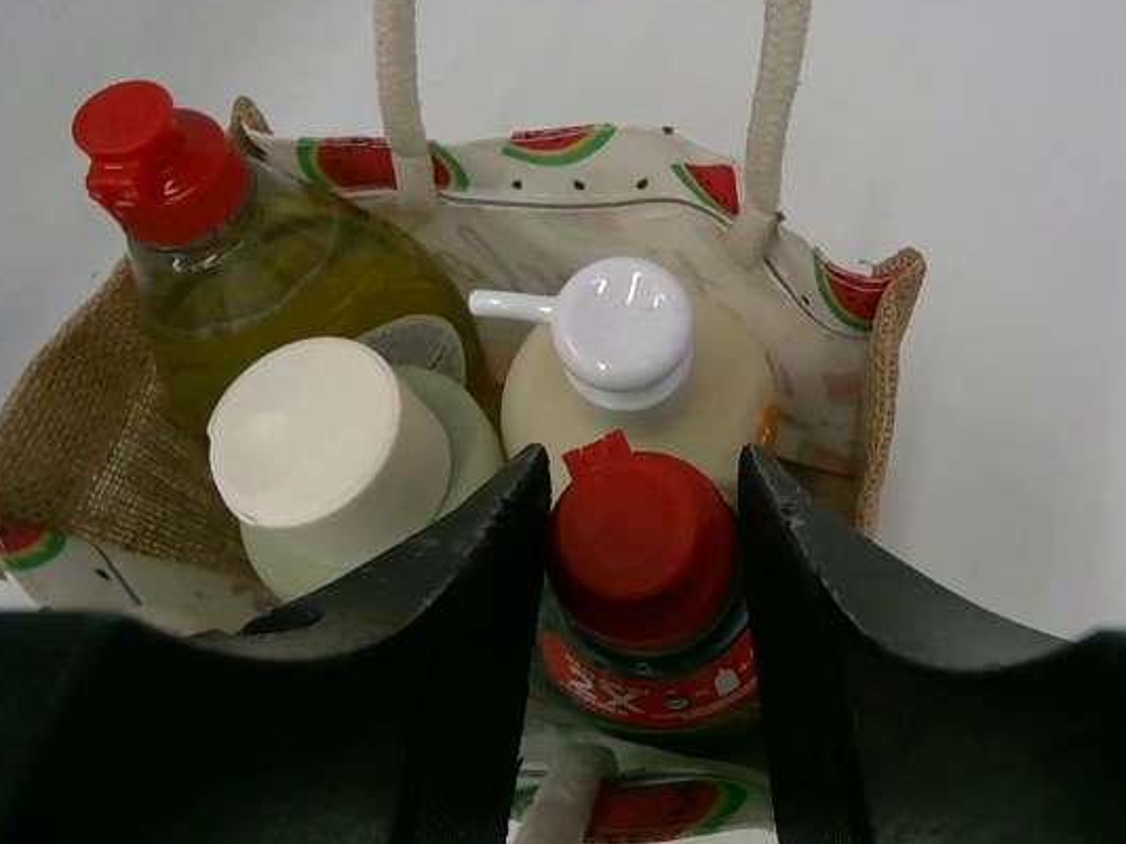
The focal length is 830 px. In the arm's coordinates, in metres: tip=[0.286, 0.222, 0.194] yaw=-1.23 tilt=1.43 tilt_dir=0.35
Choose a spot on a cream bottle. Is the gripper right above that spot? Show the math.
Cream bottle: pixel (642, 357)
Where the gripper would land: (687, 660)
Error right in the picture ≈ -0.001 m
Error up in the picture ≈ 0.028 m
Picture right, in the arm's axes = (cos(yaw), sin(yaw)) = (cos(-1.23), sin(-1.23)) = (0.334, -0.942)
Picture up, in the arm's axes = (-sin(yaw), cos(yaw)) = (0.942, 0.334)
Move = error right × picture right + error up × picture up = -0.001 × (0.334, -0.942) + 0.028 × (0.942, 0.334) = (0.026, 0.010) m
New position = tip + move = (0.286, 0.222) + (0.026, 0.010) = (0.312, 0.232) m
Length of the move = √(0.026² + 0.010²) = 0.028 m
Lined up (within 0.02 m)? 0.028 ≥ 0.02, so no
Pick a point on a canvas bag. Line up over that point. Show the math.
Canvas bag: pixel (93, 463)
Where the gripper would land: (687, 660)
Error right in the picture ≈ -0.144 m
Error up in the picture ≈ 0.025 m
Picture right, in the arm's axes = (cos(yaw), sin(yaw)) = (cos(-1.23), sin(-1.23)) = (0.334, -0.942)
Picture up, in the arm's axes = (-sin(yaw), cos(yaw)) = (0.942, 0.334)
Move = error right × picture right + error up × picture up = -0.144 × (0.334, -0.942) + 0.025 × (0.942, 0.334) = (-0.025, 0.144) m
New position = tip + move = (0.286, 0.222) + (-0.025, 0.144) = (0.261, 0.366) m
Length of the move = √((-0.025)² + 0.144²) = 0.146 m
Lined up to begin with (within 0.02 m)? 0.146 ≥ 0.02, so no
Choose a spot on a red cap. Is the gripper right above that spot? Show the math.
Red cap: pixel (167, 174)
Where the gripper would land: (687, 660)
Error right in the picture ≈ -0.097 m
Error up in the picture ≈ 0.060 m
Picture right, in the arm's axes = (cos(yaw), sin(yaw)) = (cos(-1.23), sin(-1.23)) = (0.334, -0.942)
Picture up, in the arm's axes = (-sin(yaw), cos(yaw)) = (0.942, 0.334)
Move = error right × picture right + error up × picture up = -0.097 × (0.334, -0.942) + 0.060 × (0.942, 0.334) = (0.024, 0.111) m
New position = tip + move = (0.286, 0.222) + (0.024, 0.111) = (0.310, 0.333) m
Length of the move = √(0.024² + 0.111²) = 0.114 m
Lined up (within 0.02 m)? 0.114 ≥ 0.02, so no
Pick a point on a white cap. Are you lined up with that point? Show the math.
White cap: pixel (332, 458)
Where the gripper would land: (687, 660)
Error right in the picture ≈ -0.070 m
Error up in the picture ≈ 0.013 m
Picture right, in the arm's axes = (cos(yaw), sin(yaw)) = (cos(-1.23), sin(-1.23)) = (0.334, -0.942)
Picture up, in the arm's axes = (-sin(yaw), cos(yaw)) = (0.942, 0.334)
Move = error right × picture right + error up × picture up = -0.070 × (0.334, -0.942) + 0.013 × (0.942, 0.334) = (-0.011, 0.070) m
New position = tip + move = (0.286, 0.222) + (-0.011, 0.070) = (0.275, 0.292) m
Length of the move = √((-0.011)² + 0.070²) = 0.071 m
Lined up (within 0.02 m)? 0.071 ≥ 0.02, so no
